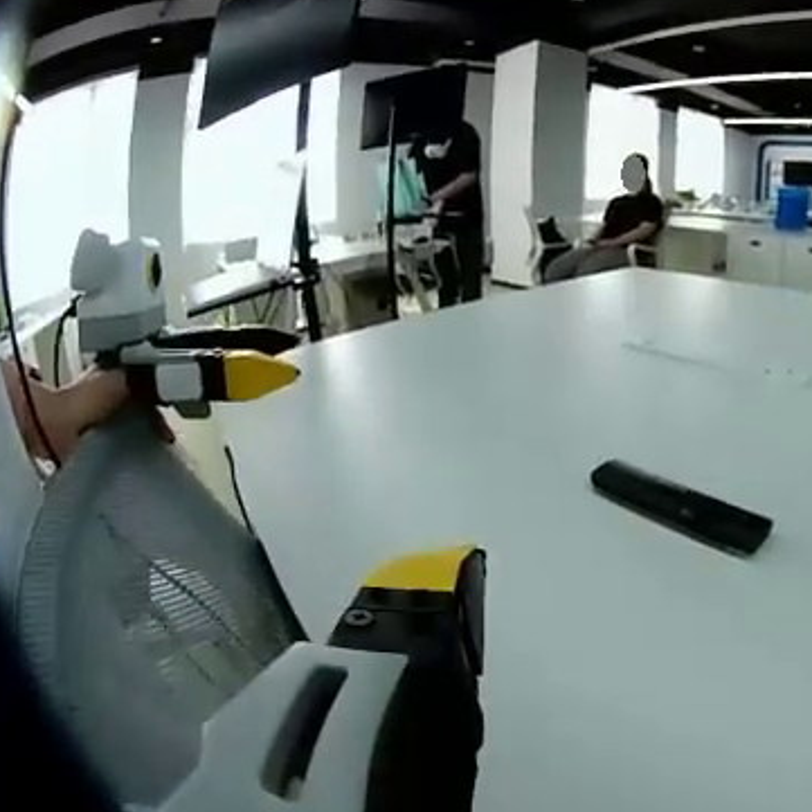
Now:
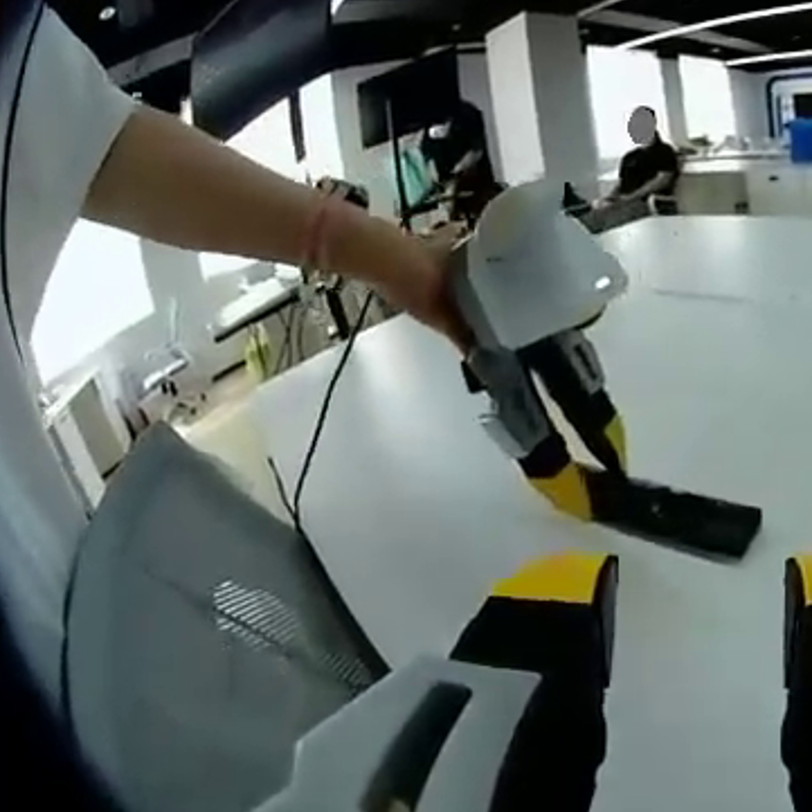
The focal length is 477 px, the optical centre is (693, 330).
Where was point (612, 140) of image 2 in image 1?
[602, 183]
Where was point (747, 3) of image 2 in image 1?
[755, 64]
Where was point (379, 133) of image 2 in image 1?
[378, 137]
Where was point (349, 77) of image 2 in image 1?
[361, 74]
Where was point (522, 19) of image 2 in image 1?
[534, 47]
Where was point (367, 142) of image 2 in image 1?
[365, 144]
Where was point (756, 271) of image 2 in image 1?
[731, 337]
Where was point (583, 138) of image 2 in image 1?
[574, 176]
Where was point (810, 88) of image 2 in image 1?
[802, 157]
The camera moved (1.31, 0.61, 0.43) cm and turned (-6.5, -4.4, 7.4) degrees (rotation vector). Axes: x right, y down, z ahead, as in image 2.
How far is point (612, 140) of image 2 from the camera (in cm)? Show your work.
In image 1: (602, 183)
Lens distortion: too large to triangulate
Estimated depth: about 490.1 cm
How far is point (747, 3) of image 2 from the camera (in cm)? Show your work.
In image 1: (755, 64)
Lens distortion: too large to triangulate
Estimated depth: about 415.1 cm
